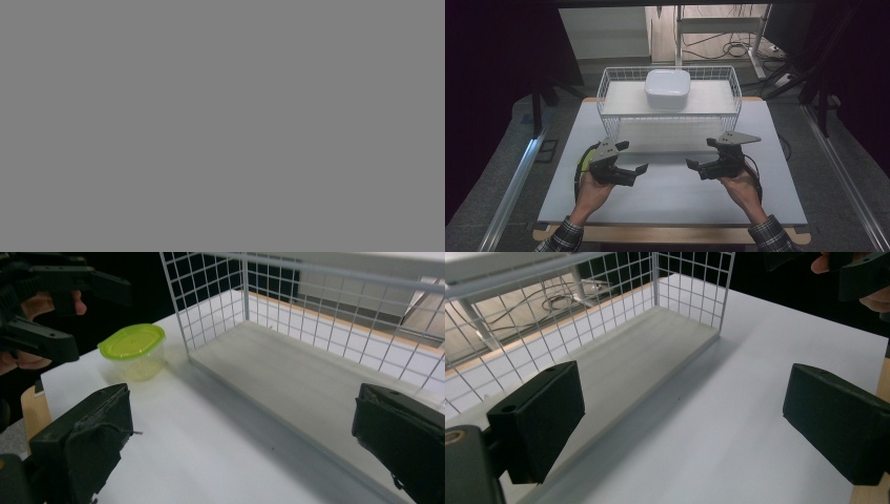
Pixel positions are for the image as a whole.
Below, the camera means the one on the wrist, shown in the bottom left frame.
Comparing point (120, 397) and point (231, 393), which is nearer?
point (120, 397)

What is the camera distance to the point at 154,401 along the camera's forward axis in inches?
13.78

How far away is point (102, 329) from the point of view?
0.92 meters

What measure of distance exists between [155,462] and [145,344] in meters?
0.19

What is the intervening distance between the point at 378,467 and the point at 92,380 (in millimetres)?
436

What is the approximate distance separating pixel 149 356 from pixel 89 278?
0.16 metres

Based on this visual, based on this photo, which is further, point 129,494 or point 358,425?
point 129,494

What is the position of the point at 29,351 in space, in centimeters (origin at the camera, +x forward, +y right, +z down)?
(15.6, -13.3, -1.8)

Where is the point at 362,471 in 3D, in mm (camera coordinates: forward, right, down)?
(219, 136, 91)

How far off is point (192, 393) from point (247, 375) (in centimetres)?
8.8

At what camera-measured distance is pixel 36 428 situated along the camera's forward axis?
14.28 inches

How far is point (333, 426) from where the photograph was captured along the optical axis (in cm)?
26.0

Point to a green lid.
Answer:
(134, 350)

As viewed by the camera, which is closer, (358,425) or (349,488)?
(358,425)

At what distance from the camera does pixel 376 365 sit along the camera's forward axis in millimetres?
342

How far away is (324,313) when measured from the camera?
5.502 feet

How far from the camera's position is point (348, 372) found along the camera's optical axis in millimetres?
320

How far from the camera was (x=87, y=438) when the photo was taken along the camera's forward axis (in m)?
0.06
